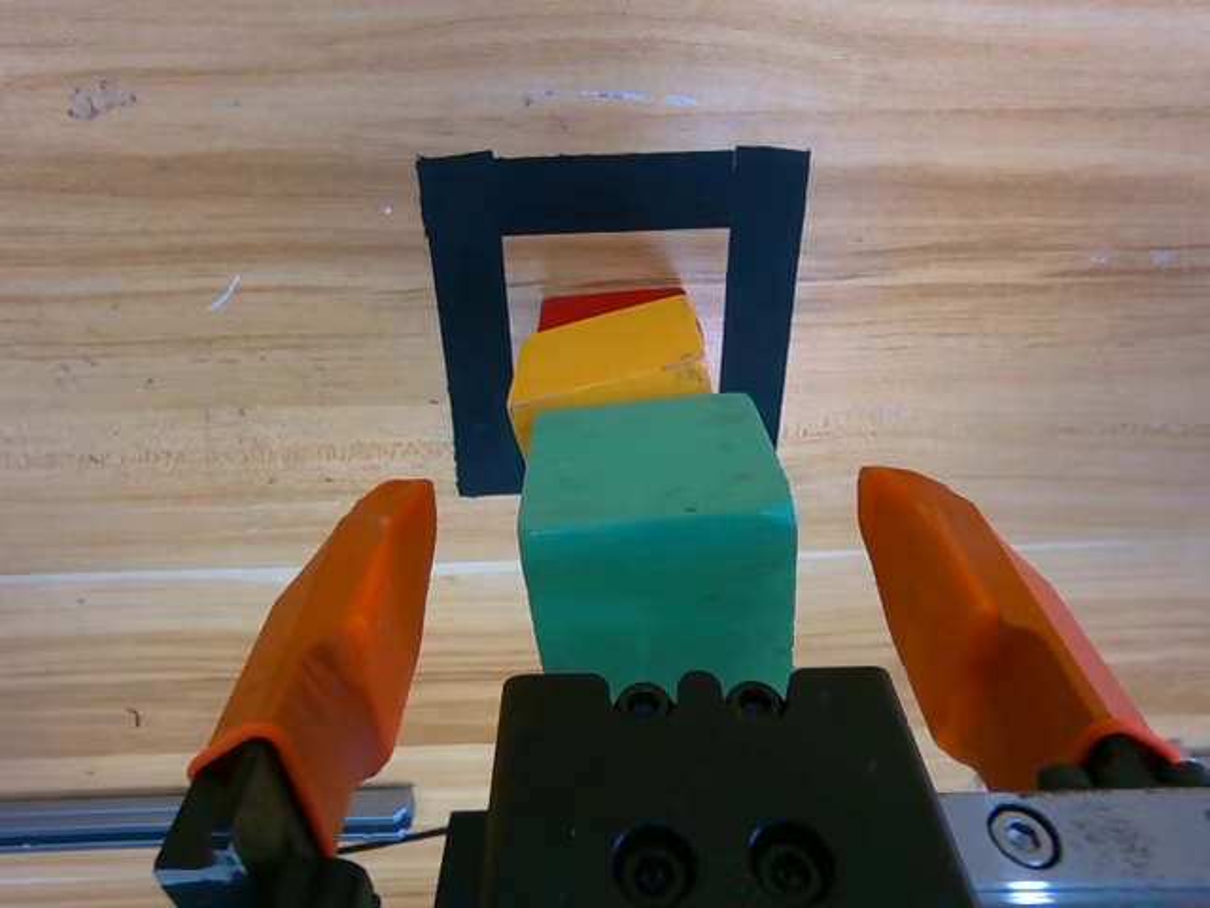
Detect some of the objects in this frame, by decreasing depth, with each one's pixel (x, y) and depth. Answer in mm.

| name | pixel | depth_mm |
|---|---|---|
| red block | [566, 309] | 204 |
| yellow block | [649, 350] | 145 |
| green block | [658, 540] | 105 |

